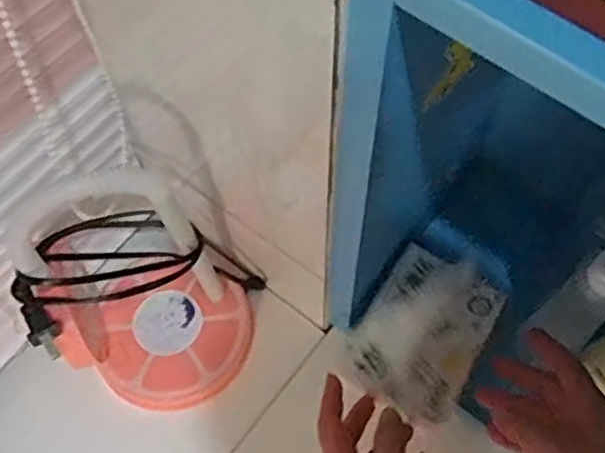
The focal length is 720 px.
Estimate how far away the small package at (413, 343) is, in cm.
54.0
